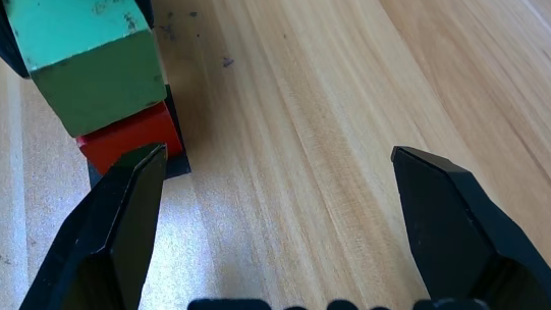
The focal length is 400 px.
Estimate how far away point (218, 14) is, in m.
0.25
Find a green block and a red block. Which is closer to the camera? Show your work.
Green block: pixel (79, 37), depth: about 13.0 cm
Red block: pixel (129, 136), depth: about 17.1 cm
Compare the depths: 13.0 < 17.1
Answer: green block
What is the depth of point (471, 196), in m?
0.09
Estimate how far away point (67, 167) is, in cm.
20.4
